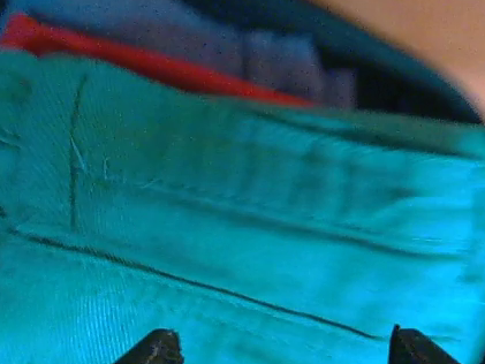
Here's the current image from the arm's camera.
[INFO] the red garment at x=27, y=35 distance from fingertips: 15.2cm.
[INFO] the green garment at x=111, y=205 left-right relation to gripper: Left.
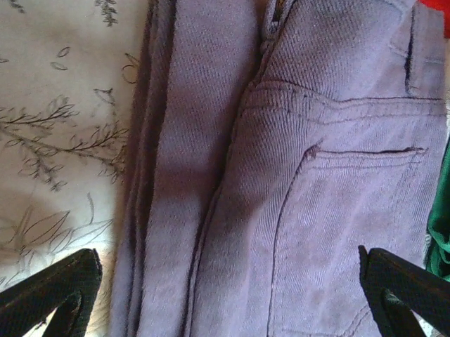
[INFO] the green garment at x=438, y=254 distance from fingertips: 31.5cm.
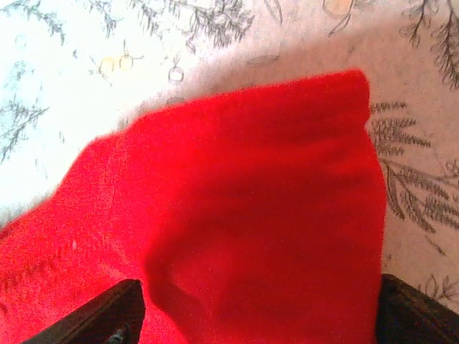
[INFO] the red garment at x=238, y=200 distance from fingertips: 2.9cm.
